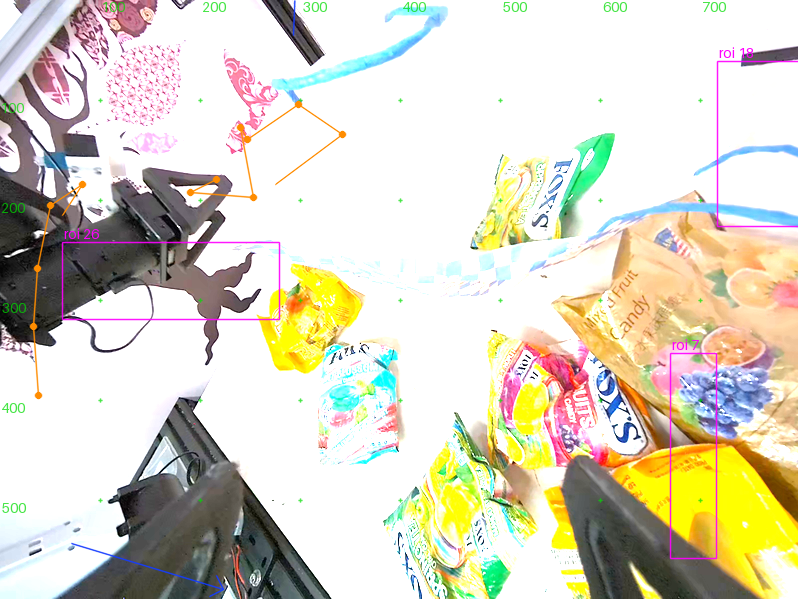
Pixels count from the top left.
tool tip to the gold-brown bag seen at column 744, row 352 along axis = 11.6 centimeters.
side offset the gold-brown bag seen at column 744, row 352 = Right by 23.1 centimeters.
